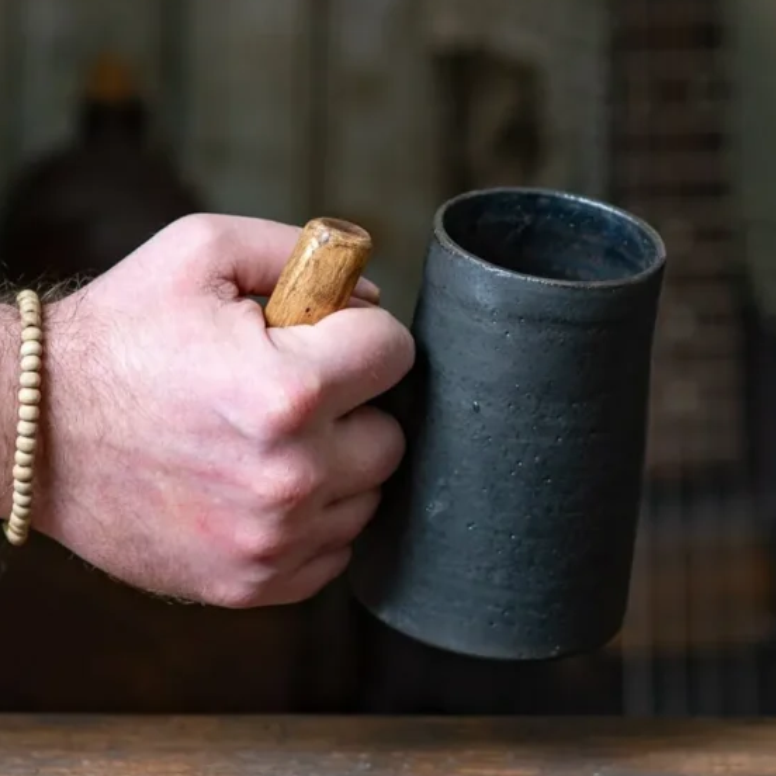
Input: Does the dark ceramic mug at (518, 429) fit in 3.7 centimetres of space side to side?
Output: no
Input: What does the dark ceramic mug at (518, 429) measure lengthwise? Write numbers in words.
Output: thirteen centimetres
Input: What's the physical length of the beaded bracelet? Write numbers in words.
Output: seven centimetres
